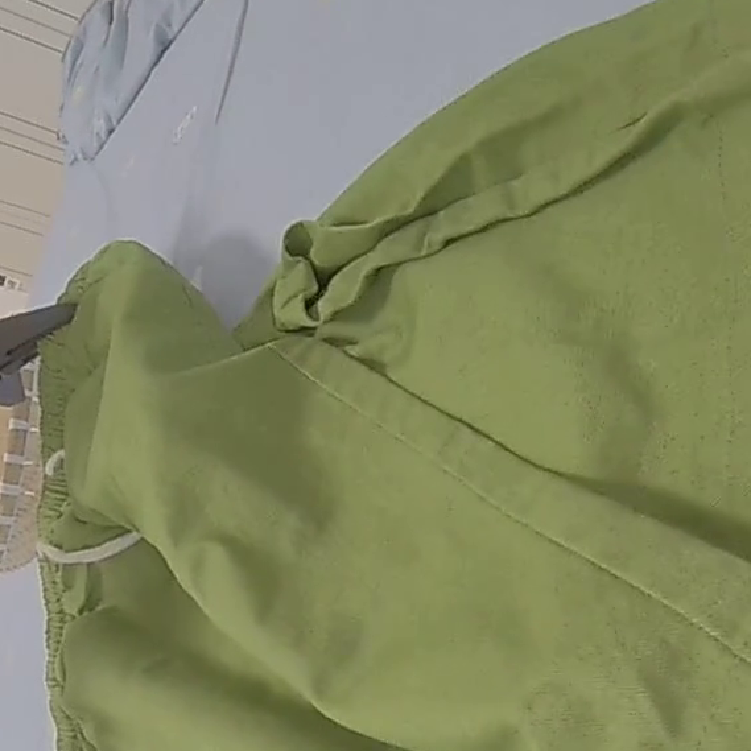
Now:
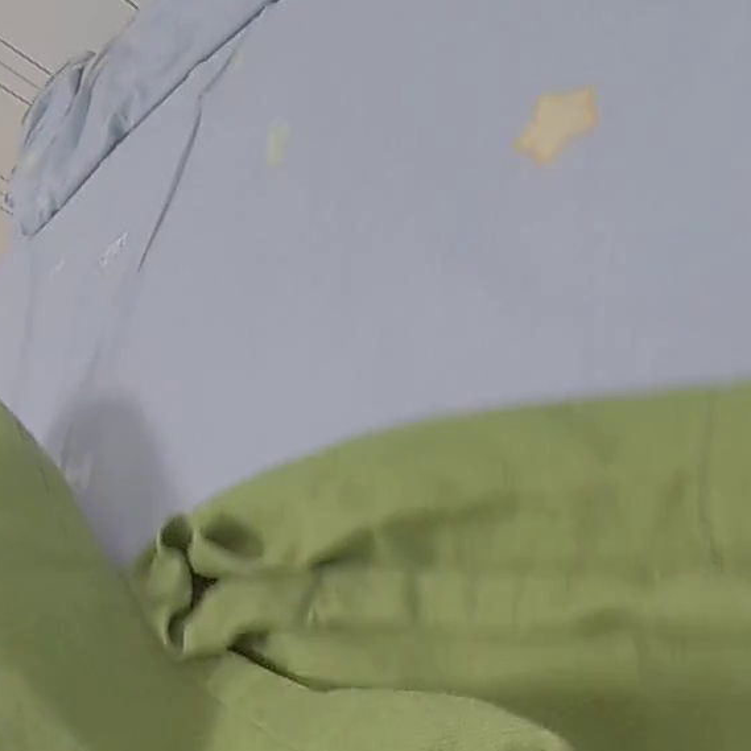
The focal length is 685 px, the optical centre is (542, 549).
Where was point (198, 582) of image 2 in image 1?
[324, 276]
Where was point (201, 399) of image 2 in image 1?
[302, 173]
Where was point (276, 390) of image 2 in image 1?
[371, 133]
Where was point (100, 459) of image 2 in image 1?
[211, 264]
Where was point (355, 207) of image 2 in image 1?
out of view
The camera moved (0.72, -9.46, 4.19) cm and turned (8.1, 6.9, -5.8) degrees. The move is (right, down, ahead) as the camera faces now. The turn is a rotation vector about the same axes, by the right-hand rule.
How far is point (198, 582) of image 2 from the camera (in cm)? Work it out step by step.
Match in image 1: (324, 276)
Lens distortion: too large to triangulate
Depth ≈ 20.9 cm
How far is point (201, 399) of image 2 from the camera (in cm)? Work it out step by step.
Match in image 1: (302, 173)
Lens distortion: too large to triangulate
Depth ≈ 28.1 cm
